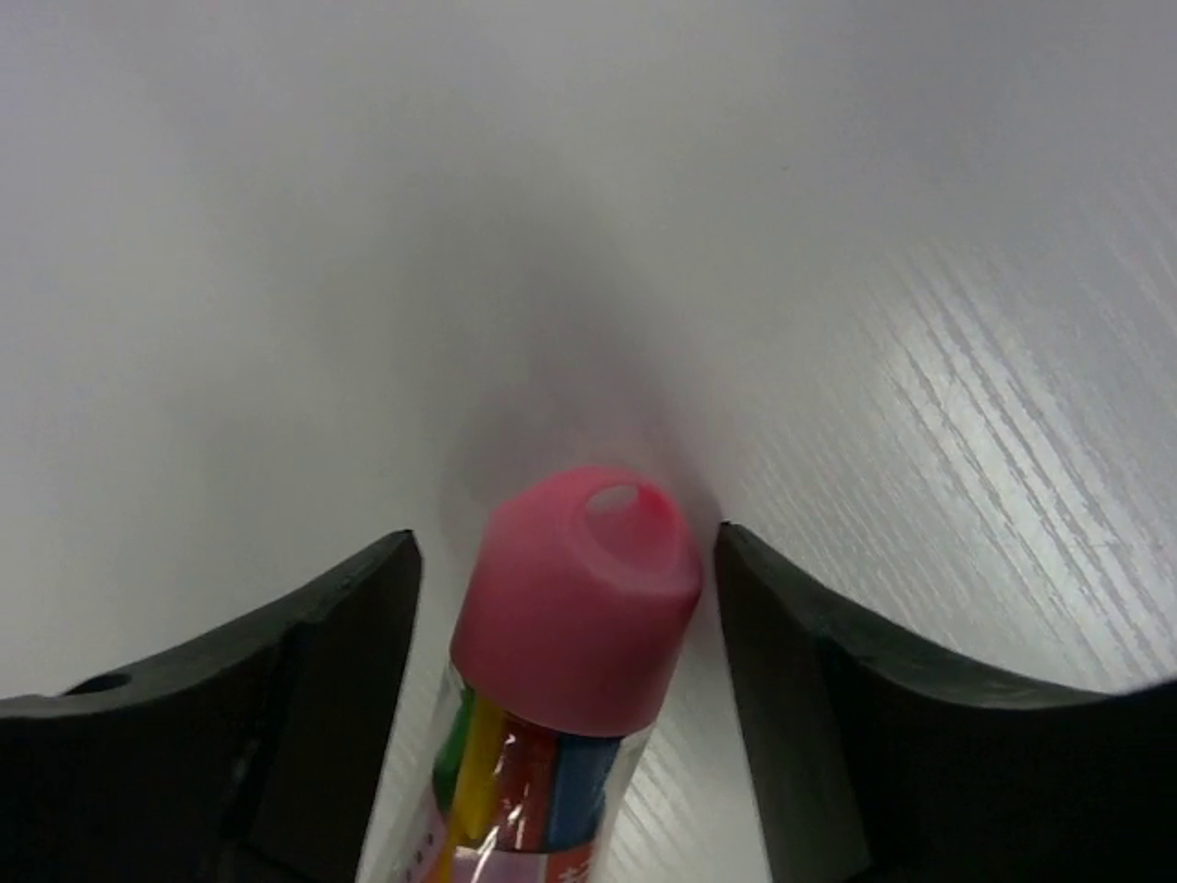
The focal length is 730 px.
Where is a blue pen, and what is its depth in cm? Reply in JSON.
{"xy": [585, 758], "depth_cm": 12.4}
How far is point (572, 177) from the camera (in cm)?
14.8
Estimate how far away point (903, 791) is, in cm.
6.0
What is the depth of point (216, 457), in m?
0.172
